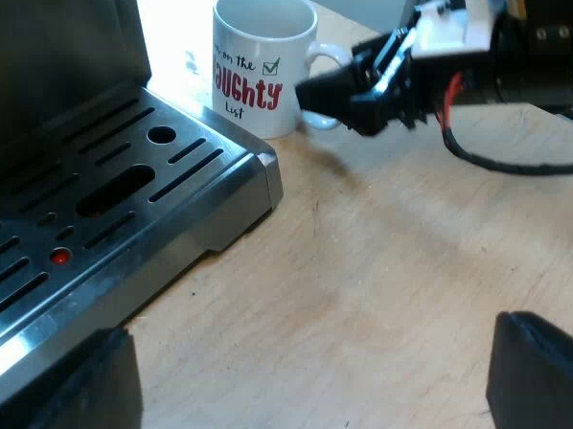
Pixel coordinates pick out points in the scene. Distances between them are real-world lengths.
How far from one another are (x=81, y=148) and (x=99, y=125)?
0.02m

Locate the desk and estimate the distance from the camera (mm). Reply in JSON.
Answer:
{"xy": [394, 277], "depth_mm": 407}

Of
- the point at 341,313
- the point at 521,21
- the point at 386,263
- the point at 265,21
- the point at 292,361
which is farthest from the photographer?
the point at 265,21

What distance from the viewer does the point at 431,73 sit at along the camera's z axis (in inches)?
14.41

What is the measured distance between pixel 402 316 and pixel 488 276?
79mm

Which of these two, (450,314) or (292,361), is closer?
(292,361)

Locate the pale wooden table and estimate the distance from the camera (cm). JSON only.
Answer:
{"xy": [394, 305], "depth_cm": 39.0}

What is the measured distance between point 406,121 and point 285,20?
0.16 m

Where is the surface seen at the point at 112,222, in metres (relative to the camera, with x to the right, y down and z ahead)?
(-0.100, 0.005, 0.339)

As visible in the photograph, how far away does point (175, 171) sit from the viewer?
0.37 meters

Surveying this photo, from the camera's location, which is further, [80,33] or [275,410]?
[80,33]

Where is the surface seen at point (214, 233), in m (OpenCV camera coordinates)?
(-0.046, 0.012, 0.371)

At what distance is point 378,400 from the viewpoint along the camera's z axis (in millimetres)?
341

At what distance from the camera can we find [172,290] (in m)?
0.38

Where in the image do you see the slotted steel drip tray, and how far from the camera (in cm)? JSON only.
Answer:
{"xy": [126, 195], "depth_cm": 36.9}

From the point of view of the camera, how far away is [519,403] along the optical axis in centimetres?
10.5

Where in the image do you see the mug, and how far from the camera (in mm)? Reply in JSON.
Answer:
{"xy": [260, 76], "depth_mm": 444}

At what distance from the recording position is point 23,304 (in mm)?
296

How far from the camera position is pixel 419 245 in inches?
16.94

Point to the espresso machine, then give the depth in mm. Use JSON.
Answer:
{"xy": [58, 47], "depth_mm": 366}

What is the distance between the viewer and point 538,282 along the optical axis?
0.42 m

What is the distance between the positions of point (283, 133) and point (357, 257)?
0.14m
